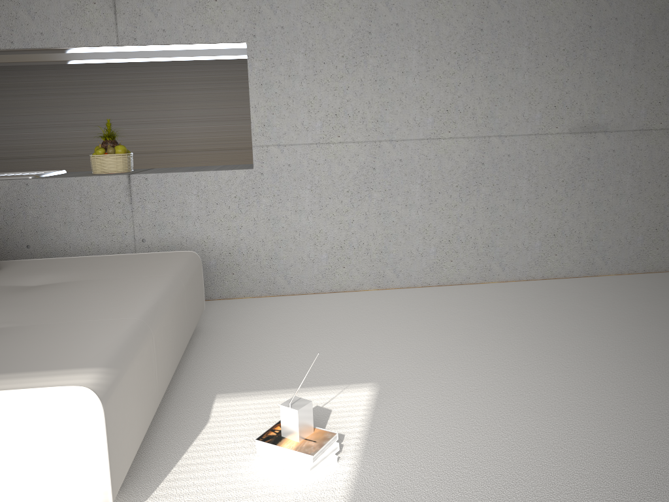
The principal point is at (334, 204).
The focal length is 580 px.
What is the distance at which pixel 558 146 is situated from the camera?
15.2 ft

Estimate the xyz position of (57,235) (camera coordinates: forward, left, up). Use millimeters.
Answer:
(4388, 2102, -234)

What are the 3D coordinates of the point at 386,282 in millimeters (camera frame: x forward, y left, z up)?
(4650, -418, -627)

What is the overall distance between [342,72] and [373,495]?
315cm

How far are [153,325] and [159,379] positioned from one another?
0.78 feet

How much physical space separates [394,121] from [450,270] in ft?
4.21

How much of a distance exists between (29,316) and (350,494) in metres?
1.56

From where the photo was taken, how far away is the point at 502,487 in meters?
2.03

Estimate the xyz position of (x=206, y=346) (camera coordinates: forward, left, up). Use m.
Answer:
(3.53, 0.78, -0.86)

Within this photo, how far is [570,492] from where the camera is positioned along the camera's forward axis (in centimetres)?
198

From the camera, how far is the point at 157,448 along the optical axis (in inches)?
93.8

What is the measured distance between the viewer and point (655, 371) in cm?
292

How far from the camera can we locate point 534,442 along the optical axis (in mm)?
2307

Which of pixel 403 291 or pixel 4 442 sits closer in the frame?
pixel 4 442

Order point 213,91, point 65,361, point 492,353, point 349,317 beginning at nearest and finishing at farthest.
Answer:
point 65,361
point 492,353
point 349,317
point 213,91

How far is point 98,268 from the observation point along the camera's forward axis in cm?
344

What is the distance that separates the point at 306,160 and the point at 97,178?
159 centimetres

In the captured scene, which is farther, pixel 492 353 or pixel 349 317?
pixel 349 317

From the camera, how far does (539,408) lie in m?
2.59

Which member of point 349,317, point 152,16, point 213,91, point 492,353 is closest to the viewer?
point 492,353

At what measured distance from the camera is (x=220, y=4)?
429 cm

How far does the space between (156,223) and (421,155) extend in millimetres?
2122

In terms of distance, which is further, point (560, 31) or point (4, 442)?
point (560, 31)
